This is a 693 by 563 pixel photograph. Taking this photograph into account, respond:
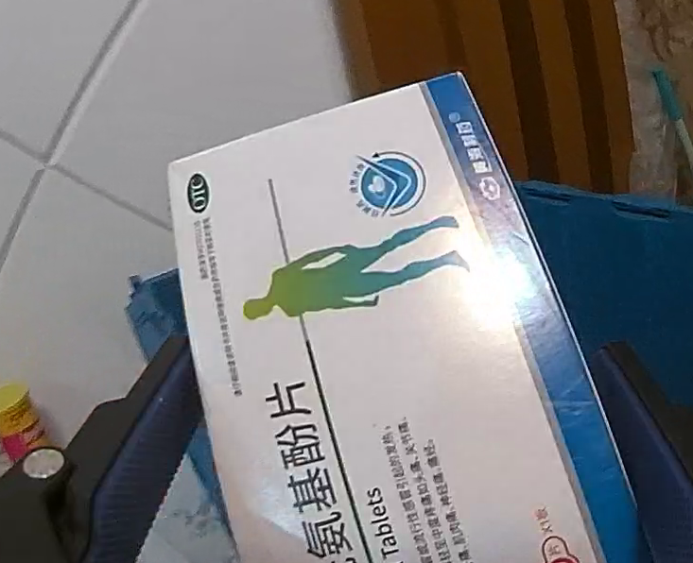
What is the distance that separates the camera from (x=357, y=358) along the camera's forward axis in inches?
3.93

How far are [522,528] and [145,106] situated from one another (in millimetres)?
717

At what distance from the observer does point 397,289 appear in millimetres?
103

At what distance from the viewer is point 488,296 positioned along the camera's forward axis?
0.099 m

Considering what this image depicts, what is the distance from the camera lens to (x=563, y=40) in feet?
2.608

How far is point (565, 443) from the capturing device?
89 mm

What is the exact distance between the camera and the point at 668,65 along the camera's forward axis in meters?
0.946

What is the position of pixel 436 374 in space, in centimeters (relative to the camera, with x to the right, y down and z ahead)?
(1.5, 1.6, 9.6)

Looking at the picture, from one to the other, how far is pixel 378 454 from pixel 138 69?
704mm

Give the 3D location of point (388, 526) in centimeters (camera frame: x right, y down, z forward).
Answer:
(0.6, 4.1, 9.0)

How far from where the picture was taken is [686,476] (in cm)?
7.0

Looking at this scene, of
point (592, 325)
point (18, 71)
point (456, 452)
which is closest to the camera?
point (456, 452)

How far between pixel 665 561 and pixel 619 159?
97.9 centimetres

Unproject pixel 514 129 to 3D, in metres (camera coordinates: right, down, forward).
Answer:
(0.240, -0.214, 0.785)

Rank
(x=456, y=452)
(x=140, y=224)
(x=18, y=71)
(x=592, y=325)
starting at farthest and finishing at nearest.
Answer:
1. (x=140, y=224)
2. (x=18, y=71)
3. (x=592, y=325)
4. (x=456, y=452)

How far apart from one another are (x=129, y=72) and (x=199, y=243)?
0.659 meters

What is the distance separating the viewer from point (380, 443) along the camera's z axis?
0.309ft

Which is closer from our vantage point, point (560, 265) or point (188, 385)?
point (188, 385)

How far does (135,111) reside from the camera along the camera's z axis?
2.252ft

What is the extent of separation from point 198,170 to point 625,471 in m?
0.100

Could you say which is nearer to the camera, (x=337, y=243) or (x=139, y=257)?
(x=337, y=243)

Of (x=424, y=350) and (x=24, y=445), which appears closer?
(x=424, y=350)

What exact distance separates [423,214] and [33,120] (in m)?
0.683
